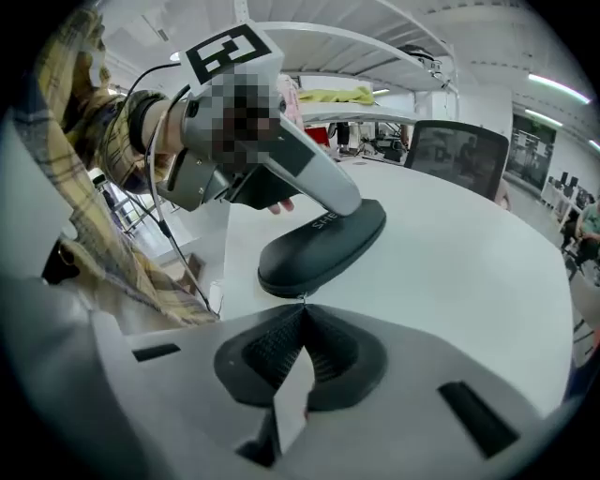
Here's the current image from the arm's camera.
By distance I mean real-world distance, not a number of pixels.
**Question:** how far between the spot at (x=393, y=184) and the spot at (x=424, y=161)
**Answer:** ~50.8 cm

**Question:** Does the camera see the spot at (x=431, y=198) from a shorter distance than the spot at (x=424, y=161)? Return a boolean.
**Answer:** True

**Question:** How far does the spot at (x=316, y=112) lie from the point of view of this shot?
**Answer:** ~52.3 cm

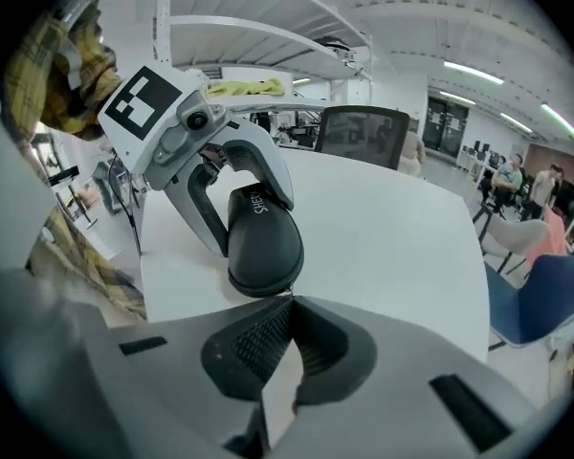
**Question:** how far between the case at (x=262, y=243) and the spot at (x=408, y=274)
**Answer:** ~16.4 cm

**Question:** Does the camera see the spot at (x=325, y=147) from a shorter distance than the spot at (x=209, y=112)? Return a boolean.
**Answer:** False

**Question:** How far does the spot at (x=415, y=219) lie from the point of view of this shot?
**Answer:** ~20.1 cm

